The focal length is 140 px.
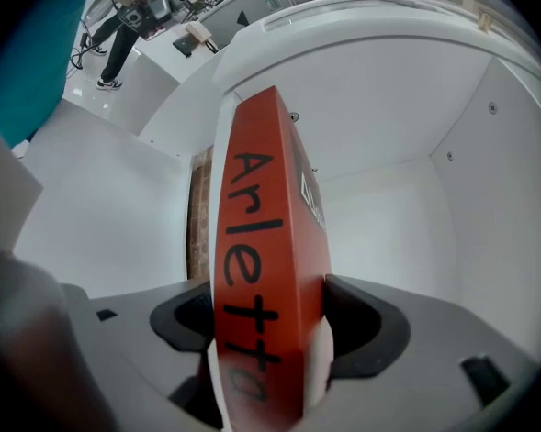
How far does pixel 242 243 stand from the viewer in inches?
2.72

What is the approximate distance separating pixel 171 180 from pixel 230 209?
0.602 meters

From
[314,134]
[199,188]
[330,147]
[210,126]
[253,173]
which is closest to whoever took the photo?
[253,173]

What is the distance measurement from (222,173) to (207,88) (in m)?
0.395

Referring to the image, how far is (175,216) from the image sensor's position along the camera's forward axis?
50.5 centimetres

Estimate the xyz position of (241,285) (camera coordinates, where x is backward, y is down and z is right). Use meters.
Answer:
(-0.063, 0.034, -0.014)

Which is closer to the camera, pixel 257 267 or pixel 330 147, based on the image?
pixel 257 267

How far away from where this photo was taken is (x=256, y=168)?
79mm

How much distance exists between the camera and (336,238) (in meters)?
0.251

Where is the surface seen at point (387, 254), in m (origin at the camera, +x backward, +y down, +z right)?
(-0.204, 0.072, 0.210)

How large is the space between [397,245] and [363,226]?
0.074 metres

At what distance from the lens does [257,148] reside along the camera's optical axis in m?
0.084

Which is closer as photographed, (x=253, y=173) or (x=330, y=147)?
(x=253, y=173)

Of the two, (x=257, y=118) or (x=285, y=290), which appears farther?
(x=257, y=118)

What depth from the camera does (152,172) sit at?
436 millimetres

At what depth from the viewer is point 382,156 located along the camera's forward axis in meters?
0.189

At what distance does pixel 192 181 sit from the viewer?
65.2cm

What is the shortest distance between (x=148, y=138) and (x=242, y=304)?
665mm

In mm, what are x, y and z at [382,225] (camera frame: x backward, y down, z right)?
(-216, 19, 206)

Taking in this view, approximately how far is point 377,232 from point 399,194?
3.34 inches

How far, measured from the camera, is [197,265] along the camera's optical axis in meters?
0.532

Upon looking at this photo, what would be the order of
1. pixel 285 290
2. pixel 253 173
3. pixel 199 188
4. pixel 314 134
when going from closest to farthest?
pixel 285 290
pixel 253 173
pixel 314 134
pixel 199 188

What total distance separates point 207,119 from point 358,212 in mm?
517
